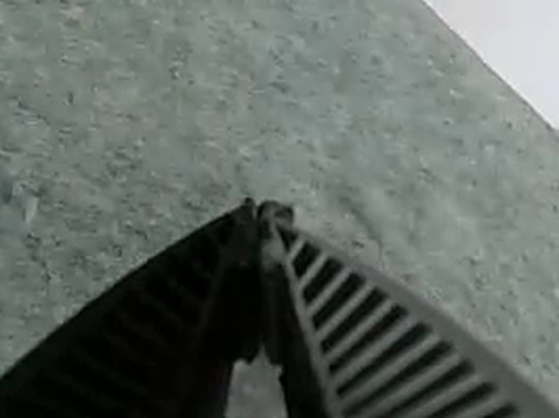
Of the surface at 475,320 and the surface at 352,412, the one farther from the camera is the surface at 475,320.
Of the surface at 152,5 and the surface at 127,156, the one farther from the camera is the surface at 152,5.
Of the surface at 150,307 and the surface at 221,13, the one farther from the camera is the surface at 221,13.
Looking through the camera, the surface at 303,341 is about 10.7 cm away.
